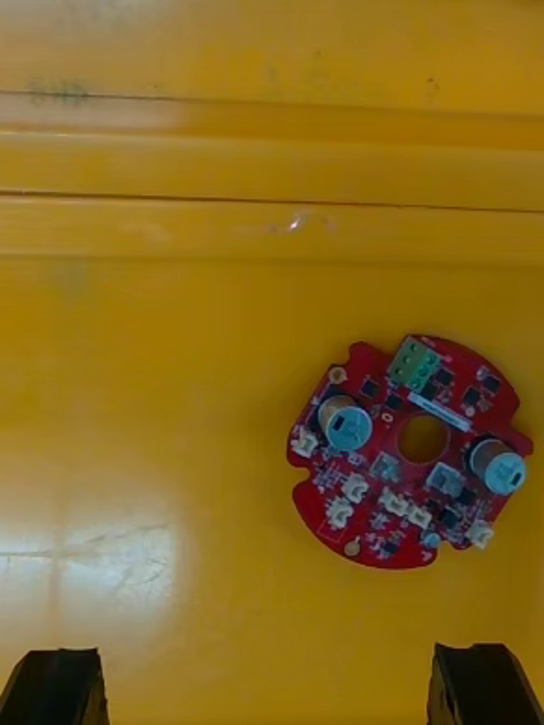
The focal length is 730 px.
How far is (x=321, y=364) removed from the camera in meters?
0.268

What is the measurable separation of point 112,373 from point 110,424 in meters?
0.020

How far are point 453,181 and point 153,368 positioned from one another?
0.424 feet

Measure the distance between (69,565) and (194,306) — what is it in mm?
120

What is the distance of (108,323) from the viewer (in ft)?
0.839

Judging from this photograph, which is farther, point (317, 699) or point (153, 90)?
point (317, 699)

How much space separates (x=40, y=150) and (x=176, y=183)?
0.033 m

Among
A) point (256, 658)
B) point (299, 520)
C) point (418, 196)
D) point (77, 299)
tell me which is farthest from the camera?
point (256, 658)

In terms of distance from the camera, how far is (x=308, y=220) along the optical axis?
183mm

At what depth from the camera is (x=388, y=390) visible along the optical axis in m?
0.267

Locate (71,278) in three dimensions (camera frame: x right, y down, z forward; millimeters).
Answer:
(-68, -29, 248)

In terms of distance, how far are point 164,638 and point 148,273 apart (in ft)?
0.522

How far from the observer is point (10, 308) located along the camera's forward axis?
25.1 centimetres

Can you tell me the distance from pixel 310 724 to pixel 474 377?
0.181 meters

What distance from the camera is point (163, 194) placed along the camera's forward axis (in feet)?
0.583

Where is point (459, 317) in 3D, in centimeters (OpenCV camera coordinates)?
(6.8, -1.6, 26.5)

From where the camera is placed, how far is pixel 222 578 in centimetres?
30.3

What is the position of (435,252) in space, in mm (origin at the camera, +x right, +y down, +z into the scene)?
(42, -29, 188)

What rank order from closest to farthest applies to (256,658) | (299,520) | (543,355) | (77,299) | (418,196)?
1. (418,196)
2. (77,299)
3. (543,355)
4. (299,520)
5. (256,658)

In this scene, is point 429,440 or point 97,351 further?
point 429,440

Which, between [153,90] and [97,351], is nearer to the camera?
[153,90]

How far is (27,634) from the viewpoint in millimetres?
308

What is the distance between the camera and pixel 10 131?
0.169 meters
